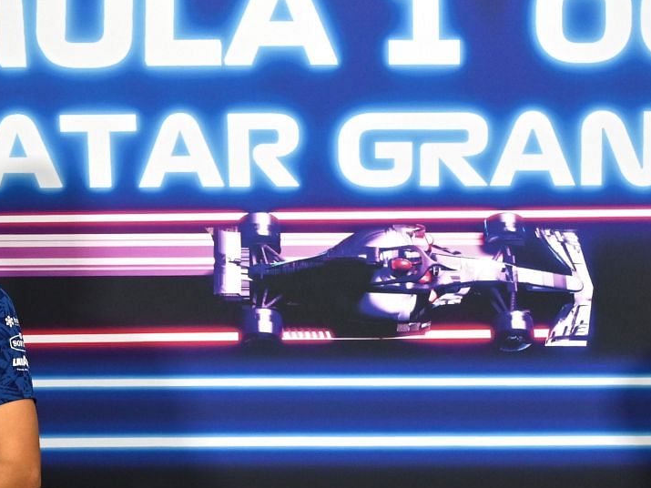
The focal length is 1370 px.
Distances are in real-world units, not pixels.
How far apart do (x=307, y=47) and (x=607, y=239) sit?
0.78m

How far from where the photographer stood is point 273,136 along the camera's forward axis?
2.98m

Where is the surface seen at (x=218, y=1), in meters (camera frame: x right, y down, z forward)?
(-0.23, -0.53, 2.96)

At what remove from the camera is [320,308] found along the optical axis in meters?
3.00

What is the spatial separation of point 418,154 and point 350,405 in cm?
57

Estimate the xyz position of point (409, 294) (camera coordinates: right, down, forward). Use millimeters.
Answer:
(184, 110, 2990)

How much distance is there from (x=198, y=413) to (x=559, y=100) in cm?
105

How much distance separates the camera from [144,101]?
117 inches

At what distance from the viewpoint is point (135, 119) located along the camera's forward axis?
299 cm

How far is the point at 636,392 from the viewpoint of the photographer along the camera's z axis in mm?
3003

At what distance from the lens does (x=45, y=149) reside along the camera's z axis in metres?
3.00

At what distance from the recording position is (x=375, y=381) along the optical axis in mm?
3011

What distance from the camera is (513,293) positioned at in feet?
9.78

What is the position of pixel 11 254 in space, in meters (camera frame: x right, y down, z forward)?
(-0.68, 0.02, 3.02)

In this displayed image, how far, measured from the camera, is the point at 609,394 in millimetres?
3004

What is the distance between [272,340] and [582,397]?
69 cm

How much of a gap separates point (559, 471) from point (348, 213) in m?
0.73

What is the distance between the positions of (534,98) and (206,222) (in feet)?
2.50
